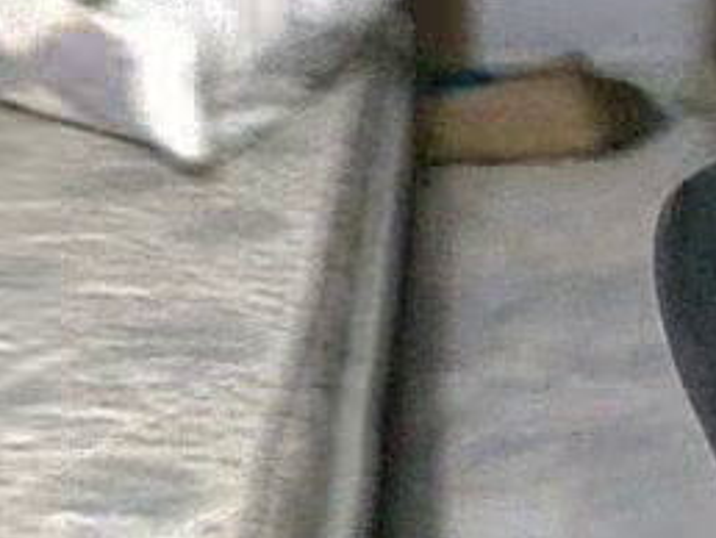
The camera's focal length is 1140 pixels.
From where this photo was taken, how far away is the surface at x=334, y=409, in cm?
81.2cm.
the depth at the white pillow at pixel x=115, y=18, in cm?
100.9cm.
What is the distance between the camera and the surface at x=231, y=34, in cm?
101.4cm.
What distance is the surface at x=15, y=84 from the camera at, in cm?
108.4cm.
